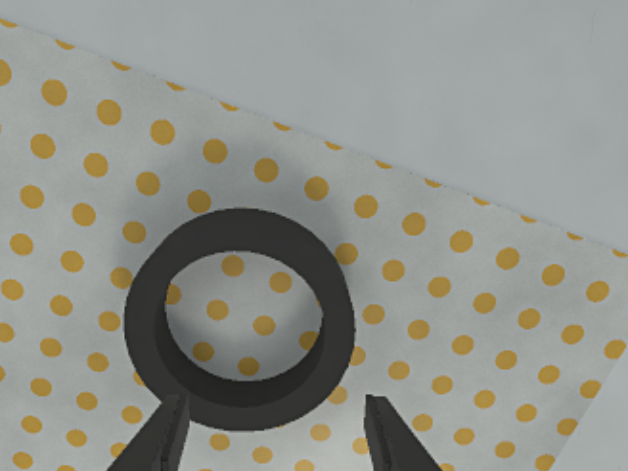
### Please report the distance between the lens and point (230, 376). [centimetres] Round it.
27 centimetres

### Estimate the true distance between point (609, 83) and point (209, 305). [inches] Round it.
8 inches

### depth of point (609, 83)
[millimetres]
241 millimetres

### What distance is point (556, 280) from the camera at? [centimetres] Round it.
26 centimetres

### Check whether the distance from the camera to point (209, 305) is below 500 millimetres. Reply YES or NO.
YES

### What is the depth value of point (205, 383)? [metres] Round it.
0.26 metres

